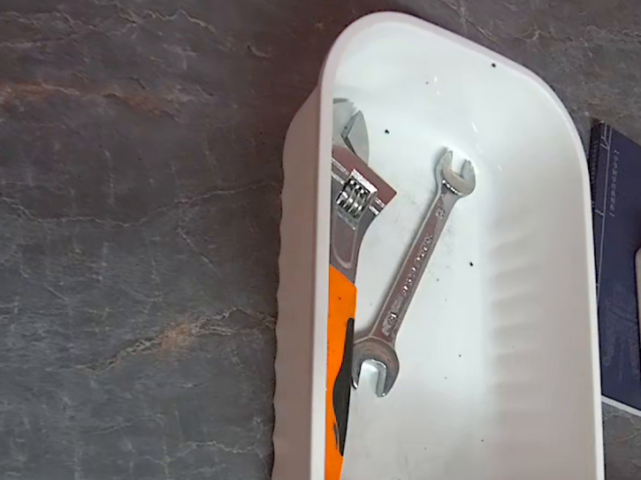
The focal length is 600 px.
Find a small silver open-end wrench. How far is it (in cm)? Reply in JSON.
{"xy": [377, 346], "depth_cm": 30.8}
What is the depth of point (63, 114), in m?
0.253
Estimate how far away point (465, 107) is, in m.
0.323
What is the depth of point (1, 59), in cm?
24.4
